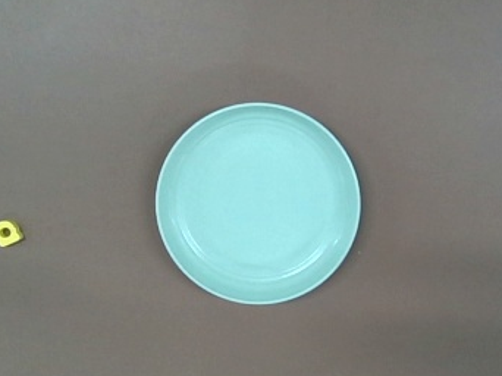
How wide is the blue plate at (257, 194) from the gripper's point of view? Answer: 7.9 in.
